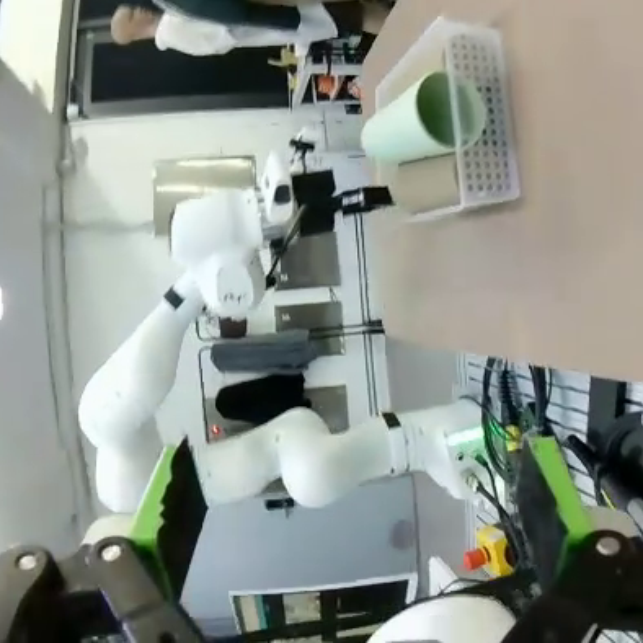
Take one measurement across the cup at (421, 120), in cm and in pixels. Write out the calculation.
Physical size ≈ 7.7 cm
Opposite edges: (409, 87), (434, 156)
Apparent size = √((434 − 409)² + (156 − 87)²) = 73 px
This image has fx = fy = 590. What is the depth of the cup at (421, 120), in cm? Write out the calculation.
Distance = focal length × physical size ÷ apparent size = 590 × 7.7 ÷ 73 = 62.2 cm
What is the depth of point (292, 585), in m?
3.90
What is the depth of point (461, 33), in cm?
58.8
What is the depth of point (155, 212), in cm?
423.1
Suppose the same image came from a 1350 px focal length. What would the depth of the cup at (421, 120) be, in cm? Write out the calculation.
Distance = focal length × physical size ÷ apparent size = 1350 × 7.7 ÷ 73 = 142.4 cm
